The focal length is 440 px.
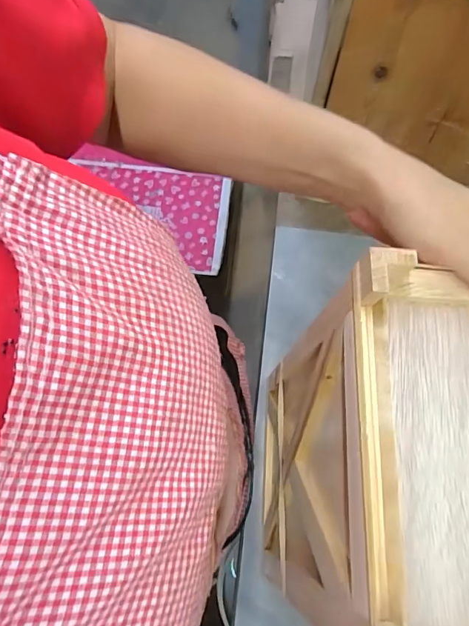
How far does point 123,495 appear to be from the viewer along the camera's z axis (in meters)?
0.17

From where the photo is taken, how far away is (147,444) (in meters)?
0.18

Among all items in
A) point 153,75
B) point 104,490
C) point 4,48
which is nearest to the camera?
point 104,490

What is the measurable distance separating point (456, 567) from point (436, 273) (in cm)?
16.0

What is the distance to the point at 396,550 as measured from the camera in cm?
20.7

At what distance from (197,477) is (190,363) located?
0.05 meters

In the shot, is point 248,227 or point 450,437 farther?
point 248,227

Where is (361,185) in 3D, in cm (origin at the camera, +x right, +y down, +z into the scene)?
(8.0, -7.8, 26.9)

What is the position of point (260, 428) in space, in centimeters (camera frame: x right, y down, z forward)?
(4.2, 17.1, 64.4)

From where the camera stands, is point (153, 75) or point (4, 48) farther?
point (153, 75)

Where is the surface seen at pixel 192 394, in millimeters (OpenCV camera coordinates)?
(-18, 38, 206)

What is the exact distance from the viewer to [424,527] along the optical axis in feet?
0.72

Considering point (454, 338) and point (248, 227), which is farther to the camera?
point (248, 227)

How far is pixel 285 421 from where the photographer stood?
0.52m

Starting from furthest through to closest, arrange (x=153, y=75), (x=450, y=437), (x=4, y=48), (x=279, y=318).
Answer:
(x=279, y=318) > (x=153, y=75) > (x=450, y=437) > (x=4, y=48)

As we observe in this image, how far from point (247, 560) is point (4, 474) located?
0.51 m

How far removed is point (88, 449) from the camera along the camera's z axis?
17.0 cm

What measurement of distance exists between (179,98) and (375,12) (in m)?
0.32

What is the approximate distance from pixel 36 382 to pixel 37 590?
0.07 m

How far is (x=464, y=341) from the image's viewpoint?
25.7 cm

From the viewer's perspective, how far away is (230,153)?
0.31 m

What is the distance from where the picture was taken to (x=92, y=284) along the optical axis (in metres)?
0.18

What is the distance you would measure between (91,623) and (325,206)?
73.0 centimetres
